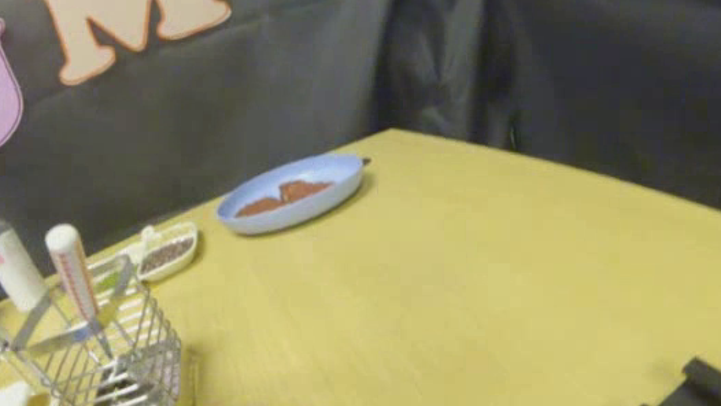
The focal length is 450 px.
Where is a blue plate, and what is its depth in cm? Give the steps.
Location: (335, 168)
Edges: (221, 219), (361, 169)
Size in pixels = sqrt((361 - 221)^2 + (219 - 169)^2) = 149 px
True size: about 20.2 cm
Distance = focal length * true size / size in pixels = 450 * 20.2 / 149 = 61.0 cm
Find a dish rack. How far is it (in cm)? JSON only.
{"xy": [121, 387], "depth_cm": 25.9}
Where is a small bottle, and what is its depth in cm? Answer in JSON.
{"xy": [0, 243], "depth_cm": 48.0}
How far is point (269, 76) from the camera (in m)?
0.800
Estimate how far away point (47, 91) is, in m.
0.667
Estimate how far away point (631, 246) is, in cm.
31.0
